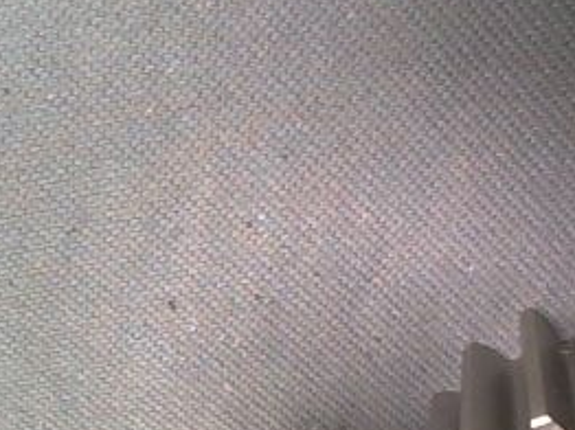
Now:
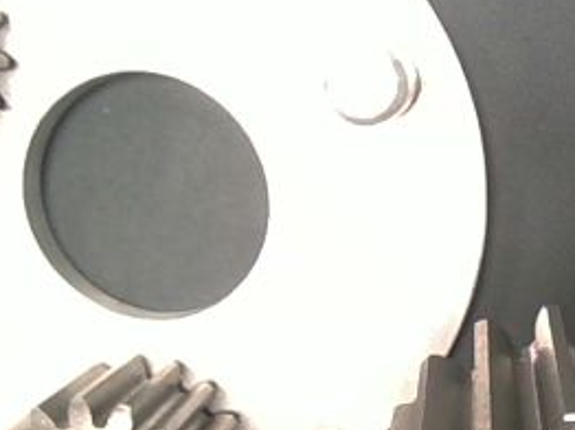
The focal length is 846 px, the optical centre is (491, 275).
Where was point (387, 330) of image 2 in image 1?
out of view
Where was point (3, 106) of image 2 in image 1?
out of view
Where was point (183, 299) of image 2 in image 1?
out of view
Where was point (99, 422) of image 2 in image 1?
out of view
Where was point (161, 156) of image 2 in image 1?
out of view
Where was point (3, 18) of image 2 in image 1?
out of view
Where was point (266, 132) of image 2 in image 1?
out of view
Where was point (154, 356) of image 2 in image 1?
out of view
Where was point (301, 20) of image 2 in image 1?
out of view
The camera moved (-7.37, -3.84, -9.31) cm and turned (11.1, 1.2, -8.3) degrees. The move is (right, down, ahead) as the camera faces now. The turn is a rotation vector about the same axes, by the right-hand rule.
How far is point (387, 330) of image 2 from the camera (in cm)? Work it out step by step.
In image 1: out of view, so can't triangulate
Depth by eye ≈ 17.9 cm
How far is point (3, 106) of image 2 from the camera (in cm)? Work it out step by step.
In image 1: out of view, so can't triangulate
Depth by eye ≈ 16.7 cm
